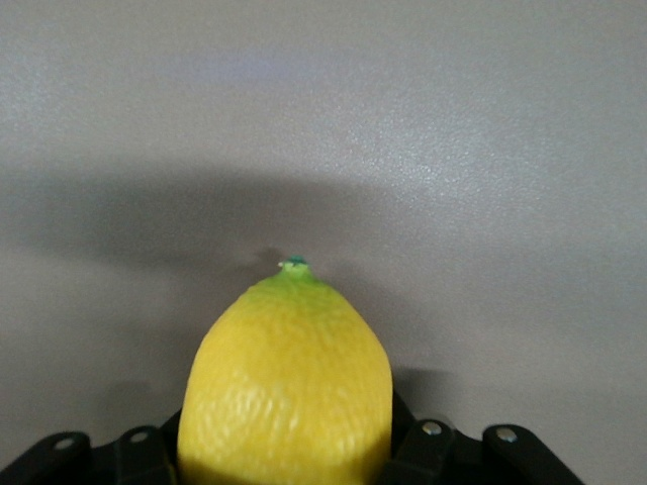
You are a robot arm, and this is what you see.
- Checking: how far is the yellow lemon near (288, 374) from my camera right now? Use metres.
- ~0.088 m
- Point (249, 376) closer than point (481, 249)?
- Yes
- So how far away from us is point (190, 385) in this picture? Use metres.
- ~0.101 m
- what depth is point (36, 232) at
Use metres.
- ~0.135 m
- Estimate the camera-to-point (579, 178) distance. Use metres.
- ~0.135 m
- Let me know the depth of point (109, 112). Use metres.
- ~0.130 m
